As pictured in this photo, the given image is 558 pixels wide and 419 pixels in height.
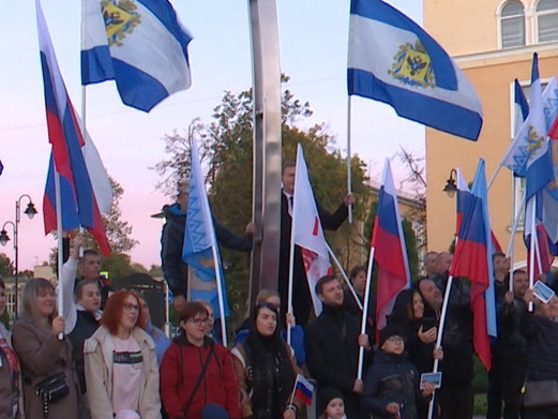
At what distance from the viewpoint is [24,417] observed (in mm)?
7248

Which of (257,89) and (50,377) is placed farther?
(257,89)

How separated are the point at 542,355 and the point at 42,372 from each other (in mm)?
4280

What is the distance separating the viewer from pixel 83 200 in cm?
796

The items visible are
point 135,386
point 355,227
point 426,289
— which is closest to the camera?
point 135,386

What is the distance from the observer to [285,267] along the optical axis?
31.8 ft

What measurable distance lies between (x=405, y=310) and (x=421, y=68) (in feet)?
7.43

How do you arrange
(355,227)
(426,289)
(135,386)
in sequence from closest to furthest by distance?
(135,386) < (426,289) < (355,227)

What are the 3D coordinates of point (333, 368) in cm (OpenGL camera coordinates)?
(41, -121, -807)

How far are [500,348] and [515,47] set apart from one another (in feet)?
99.4

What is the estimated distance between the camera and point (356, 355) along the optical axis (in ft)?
27.7

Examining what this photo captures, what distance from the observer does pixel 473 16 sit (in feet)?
131

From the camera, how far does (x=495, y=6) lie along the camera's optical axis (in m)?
39.5

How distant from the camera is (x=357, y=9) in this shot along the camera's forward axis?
9.55 metres

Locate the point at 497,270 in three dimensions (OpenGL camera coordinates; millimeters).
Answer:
(2129, -601, -10477)

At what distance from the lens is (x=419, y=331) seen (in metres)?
8.81

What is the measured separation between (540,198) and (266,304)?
414 cm

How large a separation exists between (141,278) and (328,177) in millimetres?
11813

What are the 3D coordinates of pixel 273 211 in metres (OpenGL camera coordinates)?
(-0.05, -0.02, -9.22)

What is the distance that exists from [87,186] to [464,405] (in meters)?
3.78

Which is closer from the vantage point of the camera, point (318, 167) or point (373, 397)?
point (373, 397)

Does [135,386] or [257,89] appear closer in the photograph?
[135,386]

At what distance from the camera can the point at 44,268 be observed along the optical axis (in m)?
46.9
